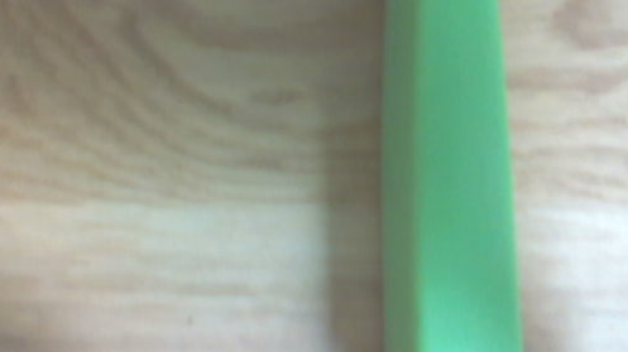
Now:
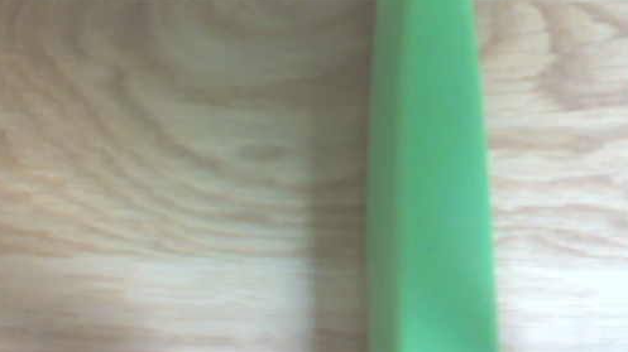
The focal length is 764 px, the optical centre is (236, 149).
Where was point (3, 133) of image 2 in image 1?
[13, 78]
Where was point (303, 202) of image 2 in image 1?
[319, 147]
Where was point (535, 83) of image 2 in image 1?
[550, 23]
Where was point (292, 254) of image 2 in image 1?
[307, 200]
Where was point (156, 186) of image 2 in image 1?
[168, 131]
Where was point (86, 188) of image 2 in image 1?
[98, 134]
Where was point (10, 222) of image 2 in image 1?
[22, 169]
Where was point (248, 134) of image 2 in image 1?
[261, 78]
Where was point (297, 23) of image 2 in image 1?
out of view
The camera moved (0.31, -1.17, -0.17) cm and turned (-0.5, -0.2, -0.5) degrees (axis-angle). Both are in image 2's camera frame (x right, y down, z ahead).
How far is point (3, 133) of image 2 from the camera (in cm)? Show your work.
In image 1: (13, 78)
Lens distortion: small
Corrected for the turn = (13, 78) rotated by (0.5, 0.2, 0.5) degrees = (16, 69)
Shift in y = 69 - 133 = -64 px
Pixels from centre = 69 - 149 = -80 px
Depth = (focal length · move down - pixels from centre · move ahead) / shift = (764 · (-1.17) - (-80) · (-0.17)) / (-64) = (-893.88 - 13.6) / (-64) = -907.48 / (-64) = 14.2 cm
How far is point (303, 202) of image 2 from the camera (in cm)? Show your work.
In image 1: (319, 147)
Lens distortion: small
Corrected for the turn = (319, 147) rotated by (0.5, 0.2, 0.5) degrees = (322, 141)
Shift in y = 141 - 202 = -61 px
Pixels from centre = 141 - 149 = -8 px
Depth = (focal length · move down - pixels from centre · move ahead) / shift = (764 · (-1.17) - (-8) · (-0.17)) / (-61) = (-893.88 - 1.36) / (-61) = -895.24 / (-61) = 14.7 cm
